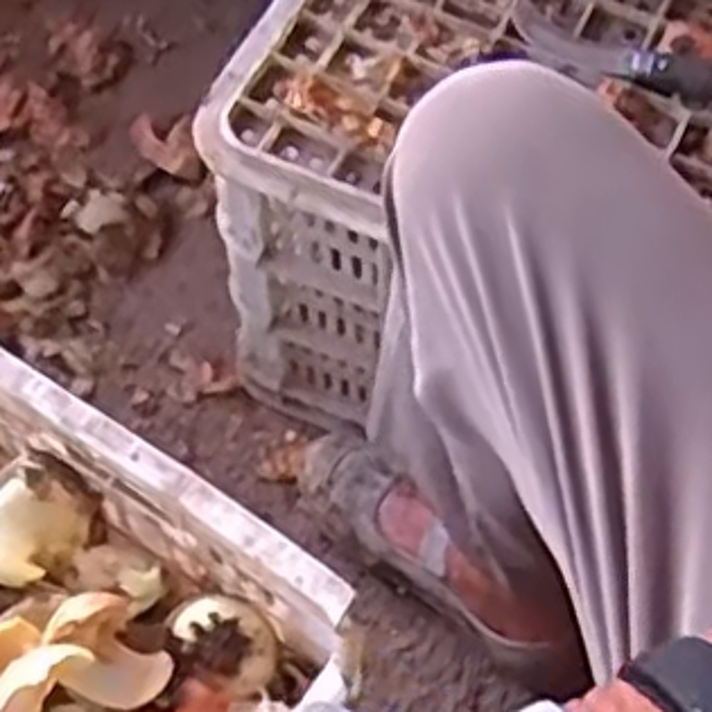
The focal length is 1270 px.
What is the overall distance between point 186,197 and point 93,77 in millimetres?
164

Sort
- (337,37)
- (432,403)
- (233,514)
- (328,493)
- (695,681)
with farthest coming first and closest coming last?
(328,493)
(337,37)
(233,514)
(432,403)
(695,681)

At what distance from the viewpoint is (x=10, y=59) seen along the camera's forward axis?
115.3 centimetres

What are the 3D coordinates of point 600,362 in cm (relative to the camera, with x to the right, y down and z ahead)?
(9.1, 0.2, 47.1)

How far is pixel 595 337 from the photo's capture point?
472 millimetres

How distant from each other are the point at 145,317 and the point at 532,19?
0.40 m

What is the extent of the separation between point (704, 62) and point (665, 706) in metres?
0.50

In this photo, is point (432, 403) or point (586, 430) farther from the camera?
point (432, 403)

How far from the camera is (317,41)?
0.80 meters

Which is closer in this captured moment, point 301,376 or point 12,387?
point 12,387

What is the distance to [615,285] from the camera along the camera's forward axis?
18.56 inches

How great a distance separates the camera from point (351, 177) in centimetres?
74.5

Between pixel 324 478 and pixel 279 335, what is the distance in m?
0.10

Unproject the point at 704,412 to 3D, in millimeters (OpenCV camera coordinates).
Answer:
(127, 20, 454)

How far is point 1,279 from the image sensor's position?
3.309ft

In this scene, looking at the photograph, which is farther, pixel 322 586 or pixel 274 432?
pixel 274 432

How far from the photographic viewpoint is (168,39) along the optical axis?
45.56 inches

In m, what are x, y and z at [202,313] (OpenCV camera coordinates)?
(-0.120, -0.033, 1.011)

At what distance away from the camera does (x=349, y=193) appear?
723 mm

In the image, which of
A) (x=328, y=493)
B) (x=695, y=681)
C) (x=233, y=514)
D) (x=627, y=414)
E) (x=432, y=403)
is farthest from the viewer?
(x=328, y=493)

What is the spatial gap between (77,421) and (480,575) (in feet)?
0.92

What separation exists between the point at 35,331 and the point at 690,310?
2.142ft

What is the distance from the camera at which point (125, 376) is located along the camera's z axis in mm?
982
